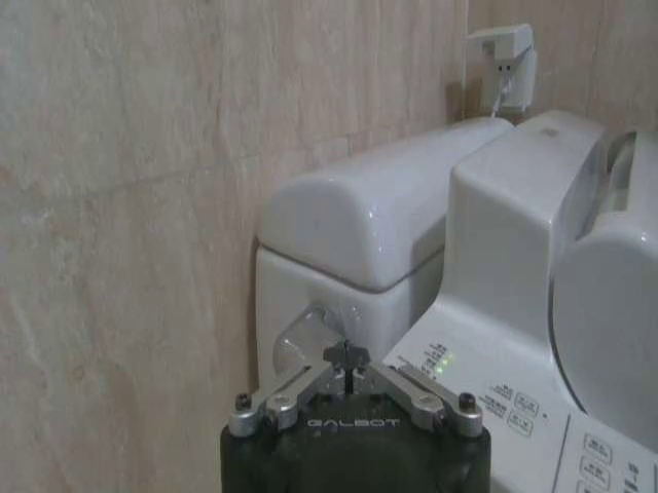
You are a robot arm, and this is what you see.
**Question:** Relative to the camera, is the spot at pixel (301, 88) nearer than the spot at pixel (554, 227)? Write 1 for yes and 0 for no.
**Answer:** 0

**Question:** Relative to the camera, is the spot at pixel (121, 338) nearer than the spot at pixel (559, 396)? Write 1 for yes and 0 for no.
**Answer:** 0

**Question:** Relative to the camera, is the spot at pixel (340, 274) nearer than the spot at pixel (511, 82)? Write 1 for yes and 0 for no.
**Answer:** 1

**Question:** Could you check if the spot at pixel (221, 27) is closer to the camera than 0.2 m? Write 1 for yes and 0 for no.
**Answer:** 0

